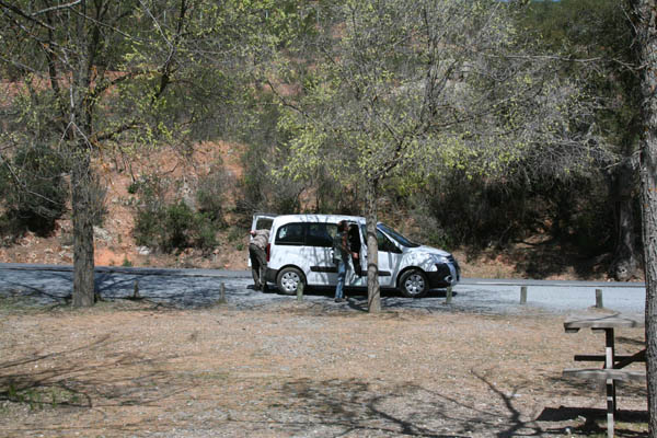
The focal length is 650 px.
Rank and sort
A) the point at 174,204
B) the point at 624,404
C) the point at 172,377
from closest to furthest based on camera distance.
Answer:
the point at 624,404 < the point at 172,377 < the point at 174,204

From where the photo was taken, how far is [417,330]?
1166cm

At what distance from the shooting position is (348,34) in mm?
12688

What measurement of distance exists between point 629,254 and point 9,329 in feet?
70.1

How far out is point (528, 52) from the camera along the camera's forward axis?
18.0 metres

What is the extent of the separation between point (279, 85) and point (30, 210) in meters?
20.4

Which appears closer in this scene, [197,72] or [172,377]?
[172,377]

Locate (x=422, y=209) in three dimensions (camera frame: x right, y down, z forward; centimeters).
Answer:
(427, -42, 2981)

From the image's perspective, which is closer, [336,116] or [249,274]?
[336,116]

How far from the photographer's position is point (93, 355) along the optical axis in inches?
380

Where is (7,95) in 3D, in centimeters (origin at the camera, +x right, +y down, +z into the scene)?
(-596, -229, 1213)

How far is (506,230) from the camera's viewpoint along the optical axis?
97.3ft

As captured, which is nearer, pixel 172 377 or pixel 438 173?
pixel 172 377

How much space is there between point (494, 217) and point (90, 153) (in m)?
22.1

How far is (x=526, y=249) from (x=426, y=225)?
4.50m

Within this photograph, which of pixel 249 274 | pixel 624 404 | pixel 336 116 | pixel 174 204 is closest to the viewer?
pixel 624 404

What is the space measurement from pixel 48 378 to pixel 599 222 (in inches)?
982

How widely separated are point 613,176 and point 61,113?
20189mm

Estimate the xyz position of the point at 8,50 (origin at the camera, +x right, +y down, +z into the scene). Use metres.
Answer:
(-3.76, -1.97, 7.68)

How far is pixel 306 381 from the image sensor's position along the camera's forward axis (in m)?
8.22

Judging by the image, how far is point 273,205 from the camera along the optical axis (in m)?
32.6

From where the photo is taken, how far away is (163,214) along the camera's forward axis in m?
31.2

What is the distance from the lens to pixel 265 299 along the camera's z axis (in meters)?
15.7
